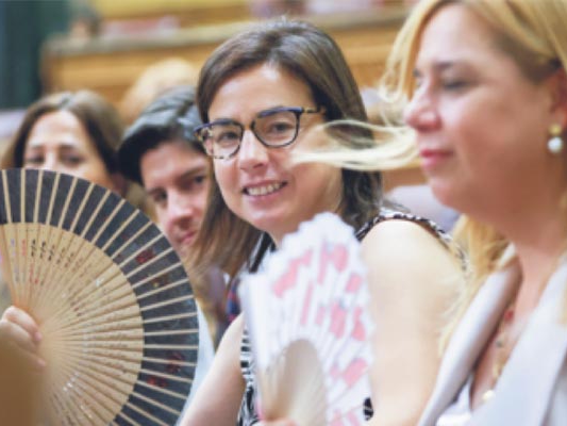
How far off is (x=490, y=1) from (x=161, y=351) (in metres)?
1.08

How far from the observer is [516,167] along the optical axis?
6.90 ft

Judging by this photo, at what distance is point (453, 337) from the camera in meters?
2.38

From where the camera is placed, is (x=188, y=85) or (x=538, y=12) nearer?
(x=538, y=12)

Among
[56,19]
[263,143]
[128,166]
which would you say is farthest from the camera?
[56,19]

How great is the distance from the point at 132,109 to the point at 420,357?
3753 millimetres

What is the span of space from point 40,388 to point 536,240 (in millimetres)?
483

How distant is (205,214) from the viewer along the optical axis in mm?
3542

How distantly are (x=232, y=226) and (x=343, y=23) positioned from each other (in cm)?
511

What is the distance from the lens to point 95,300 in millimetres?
3081

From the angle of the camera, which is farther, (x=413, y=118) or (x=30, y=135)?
(x=30, y=135)

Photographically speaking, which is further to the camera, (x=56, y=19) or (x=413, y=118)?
(x=56, y=19)

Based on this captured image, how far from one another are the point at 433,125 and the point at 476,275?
0.32m

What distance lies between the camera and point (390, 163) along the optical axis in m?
2.42

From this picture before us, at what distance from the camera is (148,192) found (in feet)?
14.0

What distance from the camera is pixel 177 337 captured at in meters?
3.08

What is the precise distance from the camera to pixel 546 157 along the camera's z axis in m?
2.13

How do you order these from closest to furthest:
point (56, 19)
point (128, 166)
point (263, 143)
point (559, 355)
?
point (559, 355), point (263, 143), point (128, 166), point (56, 19)

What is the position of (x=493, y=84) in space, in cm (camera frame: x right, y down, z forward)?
(19, -11, 210)

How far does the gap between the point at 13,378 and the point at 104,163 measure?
2689 millimetres

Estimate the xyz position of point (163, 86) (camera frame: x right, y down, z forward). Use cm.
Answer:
(-31, -33, 613)

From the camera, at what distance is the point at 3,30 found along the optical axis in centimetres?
960

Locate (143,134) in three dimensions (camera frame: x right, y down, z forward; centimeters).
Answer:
(-25, -14, 418)
